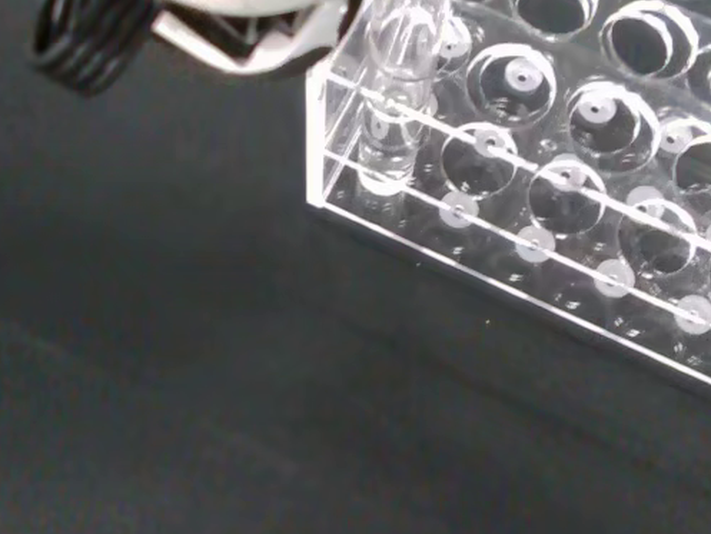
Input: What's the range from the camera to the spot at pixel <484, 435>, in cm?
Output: The range from the camera to the spot at pixel <484, 435> is 24.1 cm.
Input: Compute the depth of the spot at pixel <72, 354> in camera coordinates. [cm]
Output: The distance between the lens and the spot at pixel <72, 354> is 24.2 cm.
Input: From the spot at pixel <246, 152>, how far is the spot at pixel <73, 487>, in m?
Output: The direct distance between the spot at pixel <246, 152> and the spot at pixel <73, 487> works out to 0.108 m.
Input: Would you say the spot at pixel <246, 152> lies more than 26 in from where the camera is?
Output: No.
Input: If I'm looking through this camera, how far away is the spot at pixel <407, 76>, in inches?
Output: From the lens, the spot at pixel <407, 76> is about 7.9 in away.
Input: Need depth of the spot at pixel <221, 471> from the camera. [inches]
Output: In camera coordinates, the spot at pixel <221, 471> has a depth of 9.2 in.
